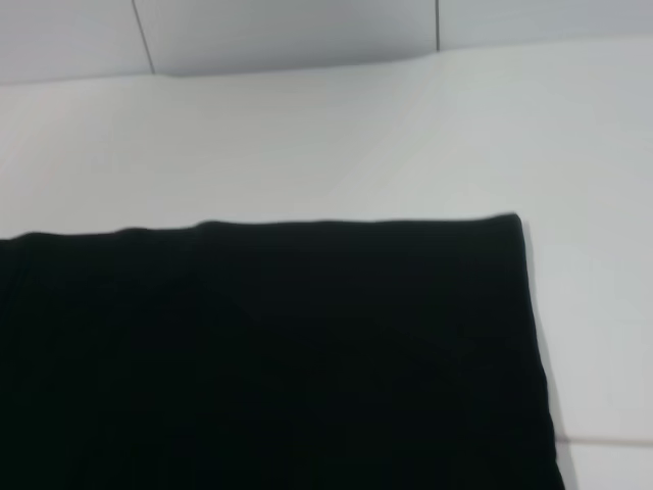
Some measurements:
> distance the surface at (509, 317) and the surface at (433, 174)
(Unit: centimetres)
roughly 19.9 centimetres
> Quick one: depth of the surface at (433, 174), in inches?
roughly 21.5 inches
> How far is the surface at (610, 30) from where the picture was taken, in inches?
roughly 28.4 inches
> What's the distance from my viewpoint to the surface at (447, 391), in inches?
roughly 13.3 inches
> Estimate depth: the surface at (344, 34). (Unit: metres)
roughly 0.785 metres
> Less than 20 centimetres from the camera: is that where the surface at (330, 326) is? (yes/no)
no
